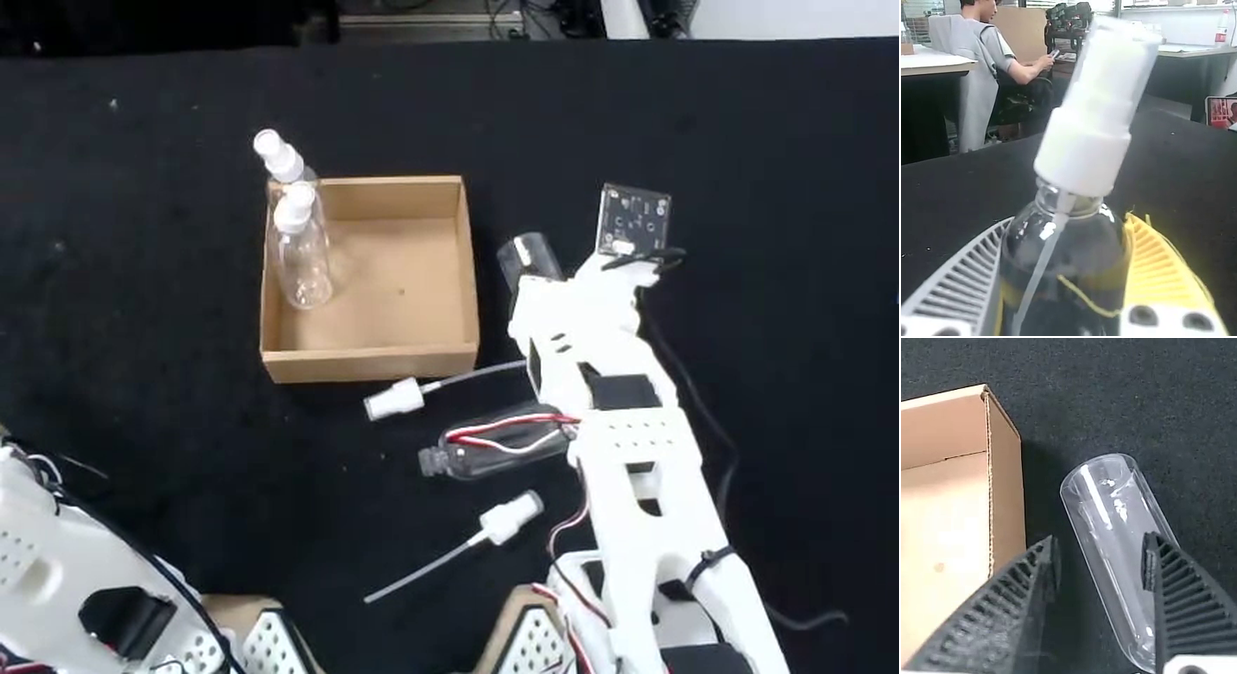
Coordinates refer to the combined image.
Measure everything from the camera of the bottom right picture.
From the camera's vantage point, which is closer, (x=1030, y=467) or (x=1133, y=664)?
(x=1133, y=664)

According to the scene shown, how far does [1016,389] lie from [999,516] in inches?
4.66

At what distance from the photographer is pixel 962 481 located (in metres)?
0.244

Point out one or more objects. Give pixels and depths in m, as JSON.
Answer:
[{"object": "capless bottle", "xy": [1116, 547], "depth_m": 0.195}]

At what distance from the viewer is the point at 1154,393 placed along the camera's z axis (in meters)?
0.233

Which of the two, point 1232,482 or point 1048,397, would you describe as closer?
point 1232,482

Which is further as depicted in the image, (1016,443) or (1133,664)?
(1016,443)

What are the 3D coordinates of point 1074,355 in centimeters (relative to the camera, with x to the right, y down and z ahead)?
(0.4, -10.1, 26.3)

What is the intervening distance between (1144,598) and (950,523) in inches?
4.79

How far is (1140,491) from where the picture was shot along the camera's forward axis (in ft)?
0.665

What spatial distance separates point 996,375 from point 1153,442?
4.95 inches

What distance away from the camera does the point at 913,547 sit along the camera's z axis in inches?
9.25

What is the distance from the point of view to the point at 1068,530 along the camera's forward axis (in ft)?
0.709

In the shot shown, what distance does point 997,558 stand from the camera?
6.64 inches

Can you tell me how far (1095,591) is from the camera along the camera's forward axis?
0.199m

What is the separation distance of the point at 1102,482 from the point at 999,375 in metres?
0.121

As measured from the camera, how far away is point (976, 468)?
0.245 metres

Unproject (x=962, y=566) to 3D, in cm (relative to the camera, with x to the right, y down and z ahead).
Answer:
(-5.8, 3.3, 22.2)
